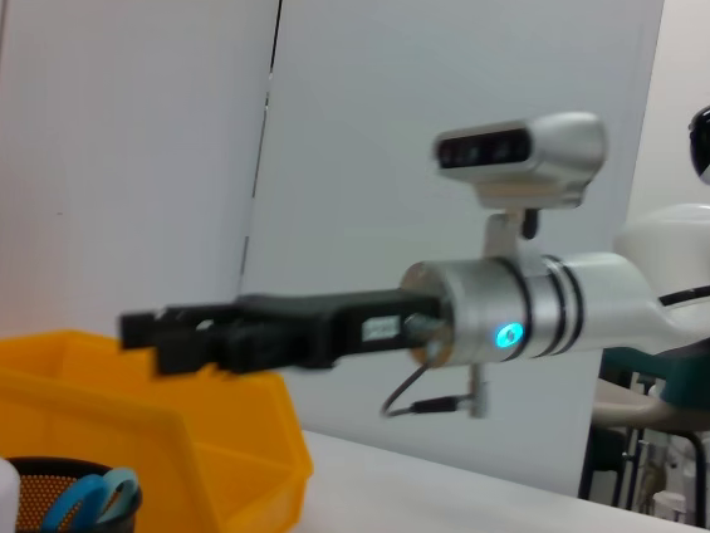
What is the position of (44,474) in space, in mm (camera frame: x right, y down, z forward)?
(-145, 98, 359)

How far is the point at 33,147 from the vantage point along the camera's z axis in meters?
0.53

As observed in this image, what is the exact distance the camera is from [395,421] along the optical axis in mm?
846

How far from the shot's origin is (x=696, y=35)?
96.89 inches

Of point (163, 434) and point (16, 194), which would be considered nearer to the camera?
point (163, 434)

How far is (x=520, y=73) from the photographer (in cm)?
79.1

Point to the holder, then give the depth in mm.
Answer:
(62, 518), 304 mm

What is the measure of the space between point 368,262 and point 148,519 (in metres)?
0.46

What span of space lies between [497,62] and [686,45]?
1.96 m

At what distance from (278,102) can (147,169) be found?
0.776ft

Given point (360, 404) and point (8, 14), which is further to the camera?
point (360, 404)

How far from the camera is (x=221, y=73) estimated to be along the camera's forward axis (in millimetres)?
756

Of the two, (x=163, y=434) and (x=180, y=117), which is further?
(x=180, y=117)

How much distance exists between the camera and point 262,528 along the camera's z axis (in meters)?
0.47

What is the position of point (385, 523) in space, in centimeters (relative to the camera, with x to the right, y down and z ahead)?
(2.4, 20.7, 62.2)

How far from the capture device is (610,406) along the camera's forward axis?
1420mm

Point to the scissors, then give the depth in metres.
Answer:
[87, 494], 0.307 metres

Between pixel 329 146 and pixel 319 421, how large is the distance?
311 mm

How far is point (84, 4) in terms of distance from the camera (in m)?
0.55
